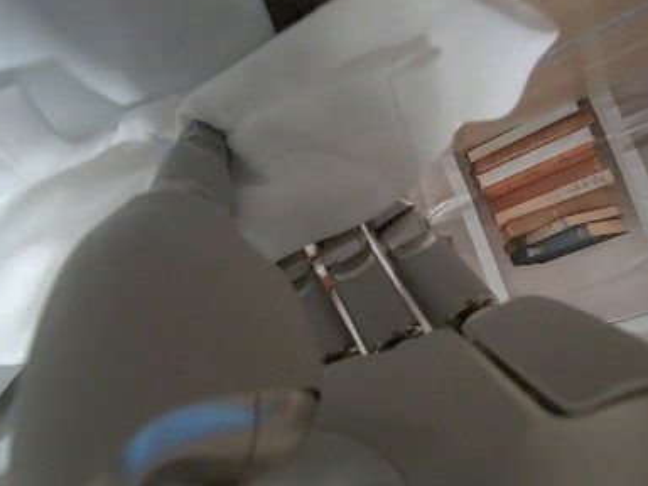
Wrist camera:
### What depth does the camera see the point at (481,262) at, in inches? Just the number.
21.7

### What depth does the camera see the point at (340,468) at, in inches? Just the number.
2.1

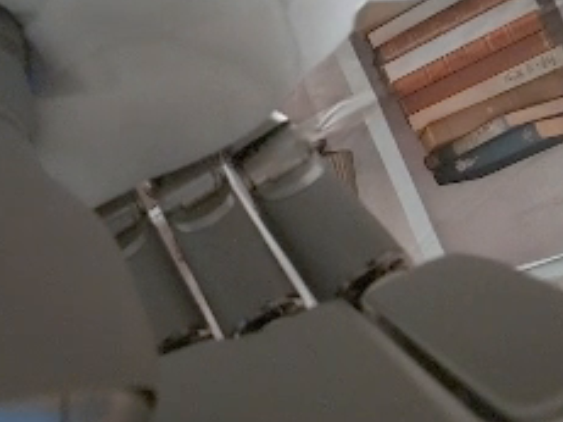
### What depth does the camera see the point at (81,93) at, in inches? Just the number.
4.3

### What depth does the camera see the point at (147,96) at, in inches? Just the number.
4.5

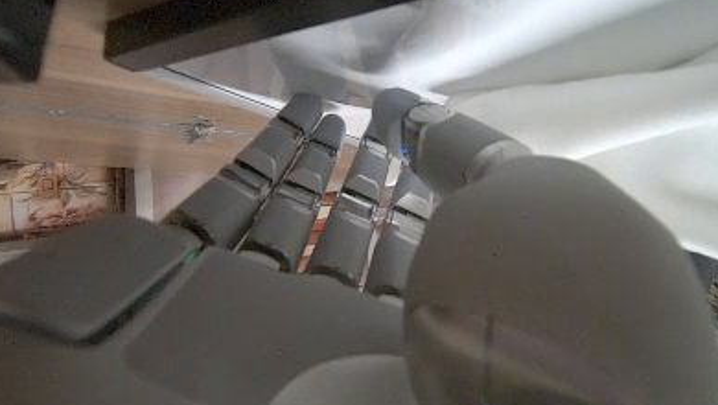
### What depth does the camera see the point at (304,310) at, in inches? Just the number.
2.7

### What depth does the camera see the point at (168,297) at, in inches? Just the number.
2.7

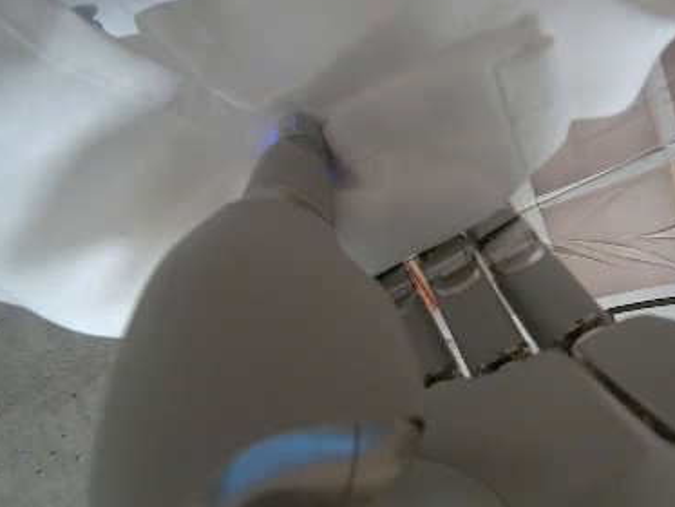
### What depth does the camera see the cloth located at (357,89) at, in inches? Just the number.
4.5

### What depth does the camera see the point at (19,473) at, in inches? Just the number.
31.4

